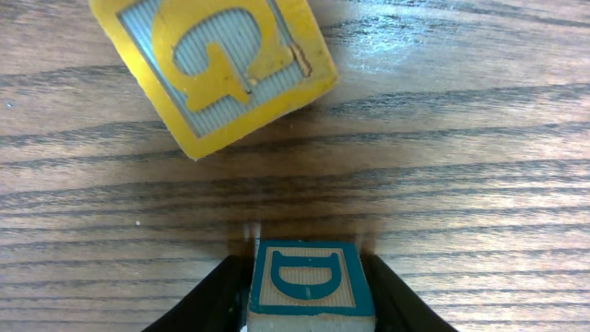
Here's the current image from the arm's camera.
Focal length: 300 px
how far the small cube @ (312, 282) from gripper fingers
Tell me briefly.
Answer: The straight-line distance between the gripper tips and the small cube @ (312, 282) is 20 mm.
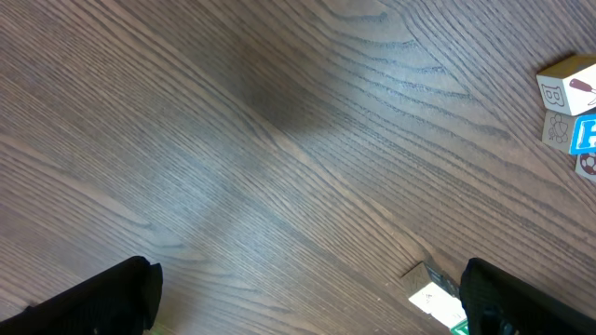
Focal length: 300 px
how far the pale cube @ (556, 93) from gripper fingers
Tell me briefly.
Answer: The straight-line distance between the gripper tips and the pale cube @ (556, 93) is 244 mm.
